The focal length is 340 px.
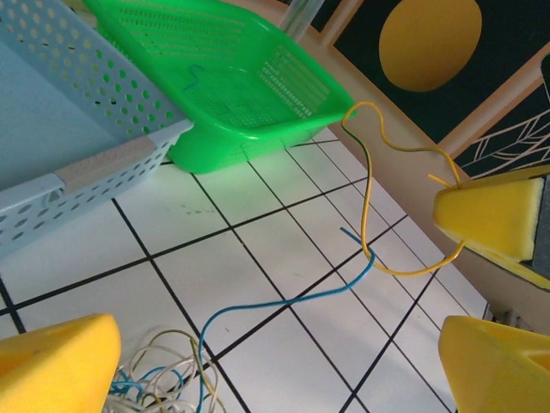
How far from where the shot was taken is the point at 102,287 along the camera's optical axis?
25.3 cm

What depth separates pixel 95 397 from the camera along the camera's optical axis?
84 millimetres

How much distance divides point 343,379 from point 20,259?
0.285 m

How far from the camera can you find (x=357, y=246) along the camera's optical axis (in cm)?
47.5

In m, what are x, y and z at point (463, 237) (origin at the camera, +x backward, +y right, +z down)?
(-0.147, 0.083, 0.013)

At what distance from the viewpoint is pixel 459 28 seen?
0.591 m

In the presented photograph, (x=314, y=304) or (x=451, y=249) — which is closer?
(x=314, y=304)

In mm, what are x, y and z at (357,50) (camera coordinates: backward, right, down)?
(-706, 175, -330)

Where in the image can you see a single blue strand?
[291,301]

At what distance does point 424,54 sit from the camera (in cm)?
63.2

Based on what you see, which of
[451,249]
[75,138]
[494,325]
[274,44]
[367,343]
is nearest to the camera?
[494,325]

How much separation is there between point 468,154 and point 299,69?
0.347m

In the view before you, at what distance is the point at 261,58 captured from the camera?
62.4 centimetres

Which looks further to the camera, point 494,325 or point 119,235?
point 119,235

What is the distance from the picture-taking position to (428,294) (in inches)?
19.58

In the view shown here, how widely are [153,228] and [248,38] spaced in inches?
17.09

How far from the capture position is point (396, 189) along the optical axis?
0.709 m

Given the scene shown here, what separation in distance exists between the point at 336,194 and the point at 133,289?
1.173ft
